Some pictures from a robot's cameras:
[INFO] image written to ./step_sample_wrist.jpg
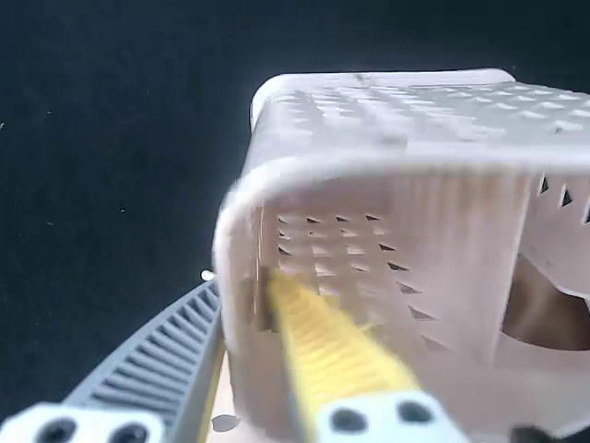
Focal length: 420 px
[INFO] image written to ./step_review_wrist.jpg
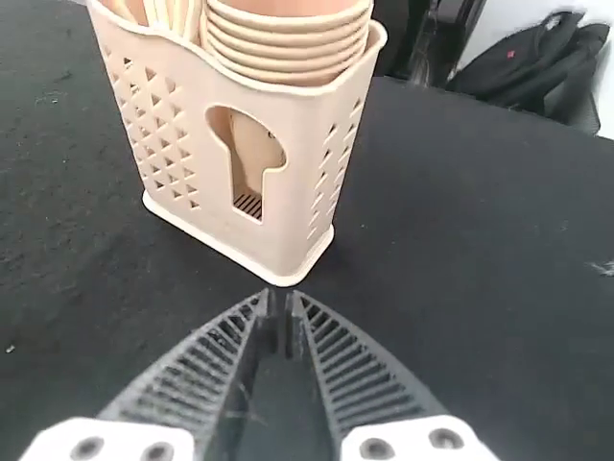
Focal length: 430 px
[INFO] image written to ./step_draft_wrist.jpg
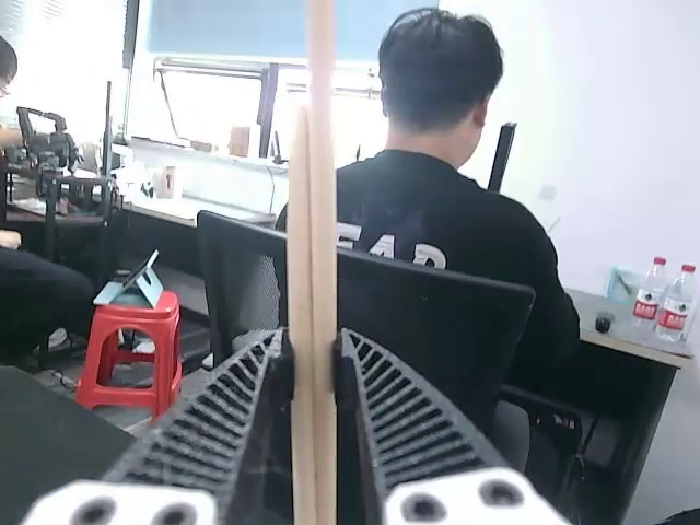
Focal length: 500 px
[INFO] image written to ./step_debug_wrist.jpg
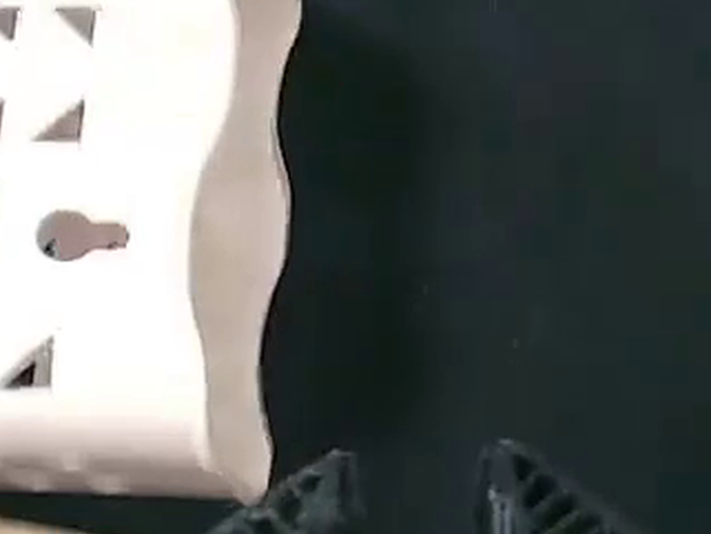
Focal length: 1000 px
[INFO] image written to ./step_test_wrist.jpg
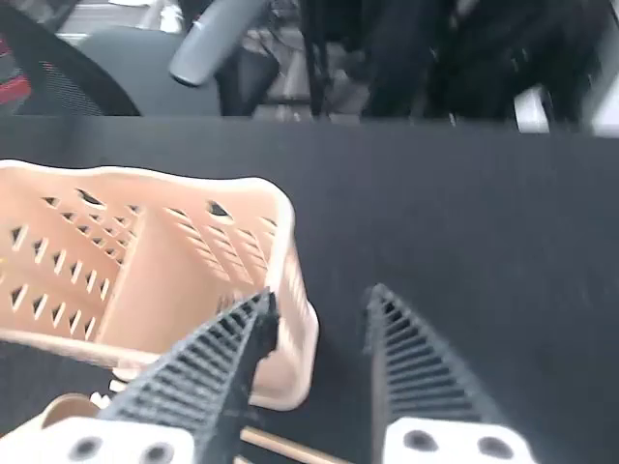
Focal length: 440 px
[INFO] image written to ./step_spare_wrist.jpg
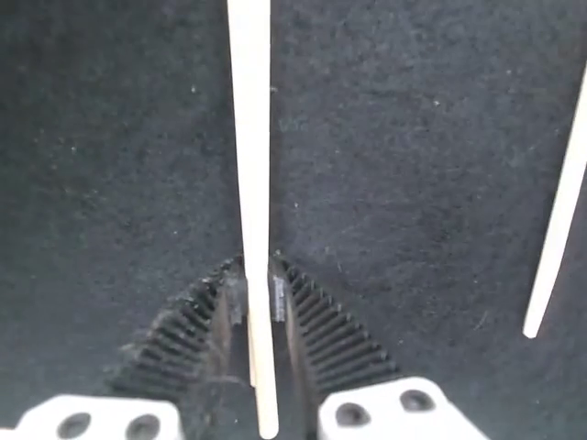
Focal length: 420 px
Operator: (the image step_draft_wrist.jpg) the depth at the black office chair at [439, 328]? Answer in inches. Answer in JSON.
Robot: {"answer_in": 24.3}
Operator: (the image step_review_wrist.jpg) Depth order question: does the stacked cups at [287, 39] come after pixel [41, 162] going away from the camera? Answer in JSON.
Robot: {"answer": false}
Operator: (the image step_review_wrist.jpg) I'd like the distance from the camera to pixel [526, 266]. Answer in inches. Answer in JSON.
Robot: {"answer_in": 12.1}
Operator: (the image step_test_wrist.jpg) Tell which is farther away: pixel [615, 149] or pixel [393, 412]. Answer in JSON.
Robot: {"answer": "pixel [615, 149]"}
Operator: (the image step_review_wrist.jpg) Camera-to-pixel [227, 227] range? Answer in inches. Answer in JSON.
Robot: {"answer_in": 11.2}
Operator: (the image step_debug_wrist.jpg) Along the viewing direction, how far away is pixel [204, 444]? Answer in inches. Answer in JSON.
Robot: {"answer_in": 6.9}
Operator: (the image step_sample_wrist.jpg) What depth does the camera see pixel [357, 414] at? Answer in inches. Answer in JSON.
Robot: {"answer_in": 2.9}
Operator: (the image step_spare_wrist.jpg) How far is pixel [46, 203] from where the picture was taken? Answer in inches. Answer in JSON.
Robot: {"answer_in": 4.5}
